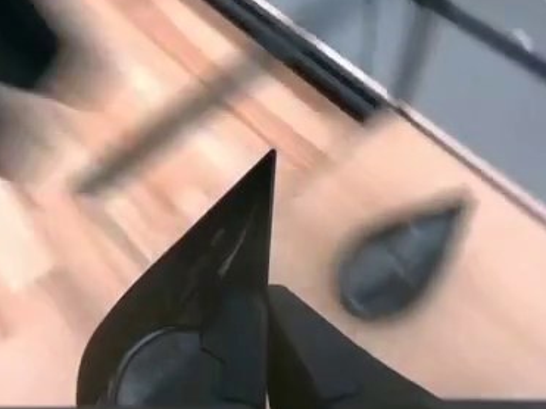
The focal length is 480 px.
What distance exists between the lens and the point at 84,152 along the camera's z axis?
0.392 metres

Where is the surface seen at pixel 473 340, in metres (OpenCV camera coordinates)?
(0.109, 0.075, 0.273)

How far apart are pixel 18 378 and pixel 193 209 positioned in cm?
17.2

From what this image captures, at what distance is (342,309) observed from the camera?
11.10 inches

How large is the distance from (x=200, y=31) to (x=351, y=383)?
436 millimetres

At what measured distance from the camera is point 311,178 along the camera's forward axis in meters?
0.325

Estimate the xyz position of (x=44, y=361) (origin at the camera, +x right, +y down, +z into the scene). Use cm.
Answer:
(-15.8, 10.9, 31.2)

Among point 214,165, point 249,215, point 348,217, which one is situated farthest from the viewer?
point 214,165

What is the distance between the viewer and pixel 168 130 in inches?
15.76

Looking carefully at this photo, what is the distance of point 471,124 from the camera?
1.398 meters

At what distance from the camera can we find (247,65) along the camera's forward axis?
0.430m

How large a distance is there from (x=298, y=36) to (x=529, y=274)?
0.844 ft

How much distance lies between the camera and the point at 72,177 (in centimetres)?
38.0

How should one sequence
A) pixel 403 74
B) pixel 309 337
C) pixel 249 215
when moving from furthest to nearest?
pixel 403 74, pixel 249 215, pixel 309 337

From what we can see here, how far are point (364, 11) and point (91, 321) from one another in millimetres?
1526

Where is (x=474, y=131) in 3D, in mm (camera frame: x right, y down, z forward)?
(546, -197, 1385)

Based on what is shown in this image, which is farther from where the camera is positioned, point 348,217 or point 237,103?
point 237,103

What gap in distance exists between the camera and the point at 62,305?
331mm

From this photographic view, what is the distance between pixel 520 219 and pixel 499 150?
115.2 cm

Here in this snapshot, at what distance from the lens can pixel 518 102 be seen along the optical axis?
1.429 m

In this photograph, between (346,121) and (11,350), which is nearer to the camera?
(11,350)

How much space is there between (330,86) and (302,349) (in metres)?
0.346
